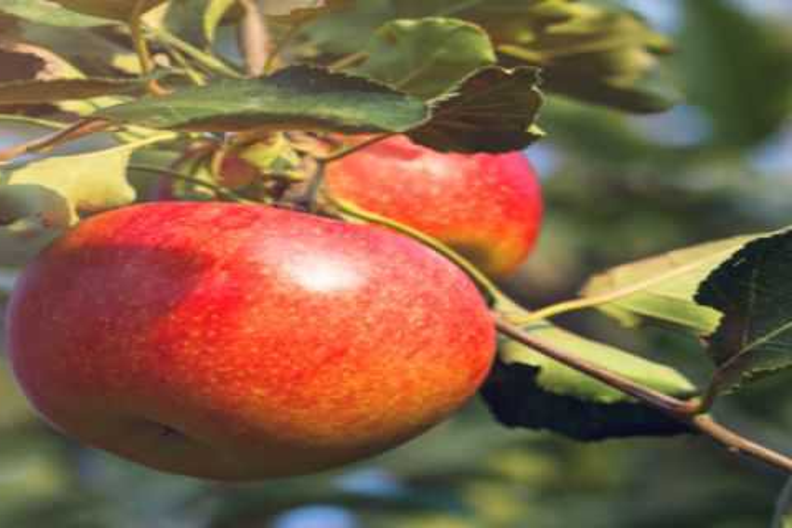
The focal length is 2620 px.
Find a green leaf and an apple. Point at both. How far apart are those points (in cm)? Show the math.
Green leaf: at (278, 106), depth ≈ 39.5 cm
Apple: at (245, 337), depth ≈ 43.1 cm
Gap across the image ≈ 3.6 cm
Depth gap = 43.1 - 39.5 = 3.6 cm
Distance = sqrt(gap across the image^2 + depth gap^2) = sqrt(3.6^2 + 3.6^2) = 5.1 cm
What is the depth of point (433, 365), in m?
0.44
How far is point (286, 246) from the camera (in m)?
0.44
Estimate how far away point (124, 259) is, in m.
0.44
